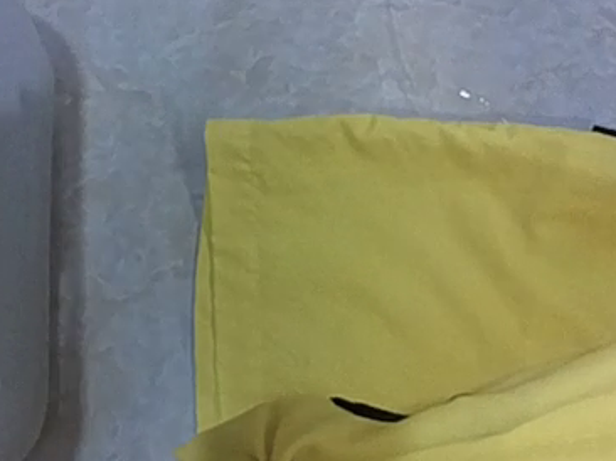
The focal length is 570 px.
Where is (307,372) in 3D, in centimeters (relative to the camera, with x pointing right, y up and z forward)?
(0.0, -7.2, 28.4)

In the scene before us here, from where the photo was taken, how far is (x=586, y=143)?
0.944ft

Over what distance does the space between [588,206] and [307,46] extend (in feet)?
0.63

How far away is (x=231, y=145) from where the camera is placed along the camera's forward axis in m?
0.32

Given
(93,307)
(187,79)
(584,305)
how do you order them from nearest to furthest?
1. (584,305)
2. (93,307)
3. (187,79)

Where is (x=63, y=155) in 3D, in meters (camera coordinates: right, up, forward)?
(-0.152, 0.046, 0.331)

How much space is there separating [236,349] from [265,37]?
191 millimetres

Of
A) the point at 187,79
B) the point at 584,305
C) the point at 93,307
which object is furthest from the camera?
the point at 187,79

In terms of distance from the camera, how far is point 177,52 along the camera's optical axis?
1.132ft

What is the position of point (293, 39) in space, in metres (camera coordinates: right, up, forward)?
(-0.008, 0.119, 0.344)

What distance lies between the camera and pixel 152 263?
1.026 ft

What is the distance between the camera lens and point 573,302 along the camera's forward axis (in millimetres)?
280

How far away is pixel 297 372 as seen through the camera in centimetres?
28.4

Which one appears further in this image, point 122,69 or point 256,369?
point 122,69

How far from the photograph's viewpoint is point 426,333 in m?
0.29

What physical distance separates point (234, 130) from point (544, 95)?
19.1 centimetres

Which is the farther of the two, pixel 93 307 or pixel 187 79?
pixel 187 79

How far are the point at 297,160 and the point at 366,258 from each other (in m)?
0.07

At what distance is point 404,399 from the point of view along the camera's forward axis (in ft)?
0.92

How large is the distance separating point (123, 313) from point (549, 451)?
0.24 metres

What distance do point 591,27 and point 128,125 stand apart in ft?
1.02

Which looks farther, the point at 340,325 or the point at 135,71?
the point at 135,71

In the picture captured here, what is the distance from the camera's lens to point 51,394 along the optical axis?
296mm
